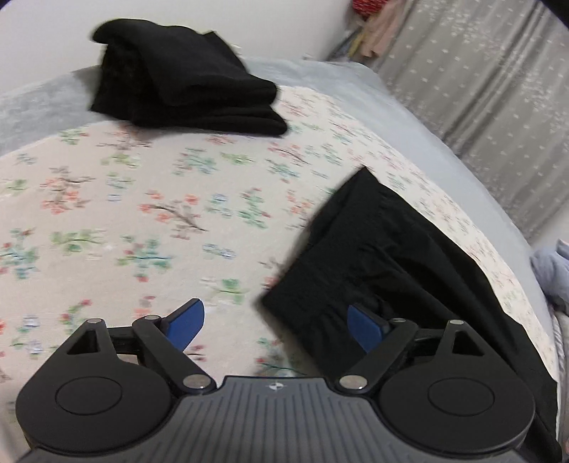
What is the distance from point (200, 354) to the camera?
0.153 m

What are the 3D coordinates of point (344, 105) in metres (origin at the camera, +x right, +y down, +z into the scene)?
(0.173, -0.360, 0.605)

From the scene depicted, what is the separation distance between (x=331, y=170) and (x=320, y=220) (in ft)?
0.410

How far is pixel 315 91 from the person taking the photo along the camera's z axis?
22.37 inches

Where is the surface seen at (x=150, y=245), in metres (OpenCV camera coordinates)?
(-0.094, 0.001, 0.181)

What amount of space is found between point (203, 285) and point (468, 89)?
2361 mm

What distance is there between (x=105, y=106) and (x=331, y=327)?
326 millimetres

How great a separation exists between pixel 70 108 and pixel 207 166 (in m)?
0.192

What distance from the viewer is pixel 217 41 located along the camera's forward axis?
0.379 meters

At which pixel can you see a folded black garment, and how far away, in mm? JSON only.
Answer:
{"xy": [185, 82], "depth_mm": 202}

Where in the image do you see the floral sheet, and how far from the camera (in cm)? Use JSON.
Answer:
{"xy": [160, 213], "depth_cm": 20.0}

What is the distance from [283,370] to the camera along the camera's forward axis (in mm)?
168

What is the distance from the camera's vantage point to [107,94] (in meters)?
0.225

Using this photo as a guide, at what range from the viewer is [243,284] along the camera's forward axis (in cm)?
19.7

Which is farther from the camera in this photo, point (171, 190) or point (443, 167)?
point (443, 167)

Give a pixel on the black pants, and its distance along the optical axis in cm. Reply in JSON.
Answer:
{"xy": [391, 270], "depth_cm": 24.8}

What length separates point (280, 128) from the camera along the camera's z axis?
338 millimetres

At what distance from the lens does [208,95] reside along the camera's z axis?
0.247 meters

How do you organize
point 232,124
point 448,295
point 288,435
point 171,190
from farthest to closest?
point 232,124
point 448,295
point 171,190
point 288,435
